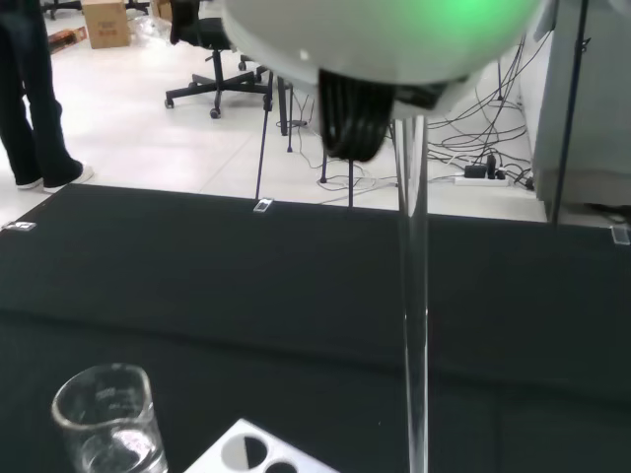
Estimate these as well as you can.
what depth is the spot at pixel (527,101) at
331 cm
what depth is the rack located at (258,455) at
43 cm
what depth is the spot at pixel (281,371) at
60 cm
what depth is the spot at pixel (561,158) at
219 cm
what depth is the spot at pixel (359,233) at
84 cm
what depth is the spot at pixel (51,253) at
82 cm
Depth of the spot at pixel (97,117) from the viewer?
365 cm
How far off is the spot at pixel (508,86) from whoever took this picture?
383 cm
